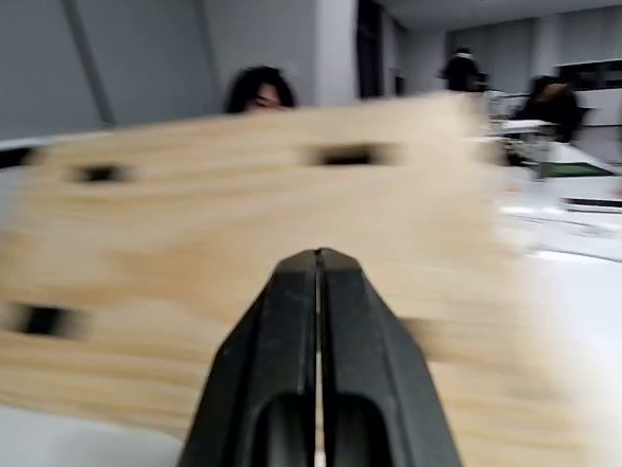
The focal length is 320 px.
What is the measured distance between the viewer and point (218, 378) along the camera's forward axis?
59mm

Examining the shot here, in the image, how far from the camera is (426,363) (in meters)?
0.060

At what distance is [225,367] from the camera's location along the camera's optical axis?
60 mm

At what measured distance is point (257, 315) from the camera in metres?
0.068

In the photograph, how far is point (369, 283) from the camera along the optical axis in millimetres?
72

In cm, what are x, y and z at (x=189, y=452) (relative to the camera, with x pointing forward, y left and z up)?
(5.1, 2.0, -3.6)

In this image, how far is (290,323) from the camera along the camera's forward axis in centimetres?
6.3

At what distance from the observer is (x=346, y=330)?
0.061m

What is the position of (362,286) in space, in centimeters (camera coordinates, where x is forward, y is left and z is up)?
(7.0, -1.1, -1.2)

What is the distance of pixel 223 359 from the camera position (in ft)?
0.200

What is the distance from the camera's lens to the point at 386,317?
0.213 feet

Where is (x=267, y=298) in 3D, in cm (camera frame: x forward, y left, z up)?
(6.9, 1.0, -1.4)
